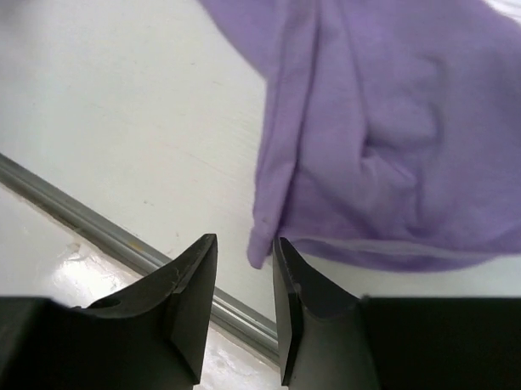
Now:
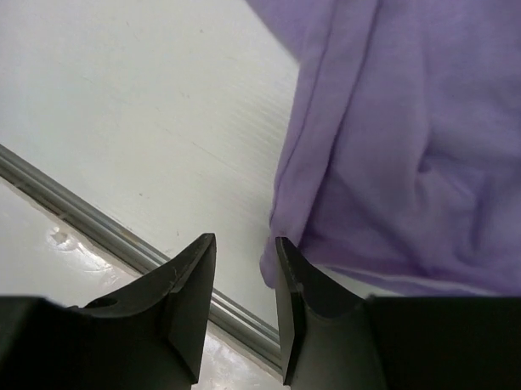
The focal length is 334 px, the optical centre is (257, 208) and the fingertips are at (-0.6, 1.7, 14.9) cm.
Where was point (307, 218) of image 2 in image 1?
[282, 206]
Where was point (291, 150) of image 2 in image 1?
[265, 150]
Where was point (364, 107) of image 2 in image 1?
[317, 110]
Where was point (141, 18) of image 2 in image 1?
[146, 56]
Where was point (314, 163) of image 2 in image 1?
[283, 159]
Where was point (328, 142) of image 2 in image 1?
[293, 141]
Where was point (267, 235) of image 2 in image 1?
[251, 226]
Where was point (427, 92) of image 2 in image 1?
[363, 96]
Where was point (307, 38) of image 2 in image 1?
[269, 60]
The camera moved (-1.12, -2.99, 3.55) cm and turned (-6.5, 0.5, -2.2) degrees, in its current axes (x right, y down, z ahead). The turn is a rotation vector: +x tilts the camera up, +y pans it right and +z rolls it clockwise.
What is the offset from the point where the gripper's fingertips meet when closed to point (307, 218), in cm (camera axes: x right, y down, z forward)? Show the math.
In image 1: (282, 206)
Lens distortion: small
With the camera's turn undone = (282, 206) rotated by (6.5, -0.5, 2.2) degrees = (280, 169)
Shift in y = 169 - 218 = -49 px
Pixels from centre = 169 - 208 = -39 px
Depth = (focal length * move down - pixels from centre * move ahead) / shift = (334 * (-2.99) - (-39) * 3.55) / (-49) = (-998.66 - (-138.45)) / (-49) = -860.21 / (-49) = 17.6 cm
Right of the camera = (x - centre x) * depth / focal length = (307 - 257) * 17.6 / 334 = 2.6 cm
Down from the camera = (y - centre y) * depth / focal length = (218 - 208) * 17.6 / 334 = 0.5 cm
Offset = (right, down, depth) - fingertips = (2.6, 0.5, 17.6) - (-0.6, 1.7, 14.9) = (3.2, -1.2, 2.7) cm
Between the fingers? no
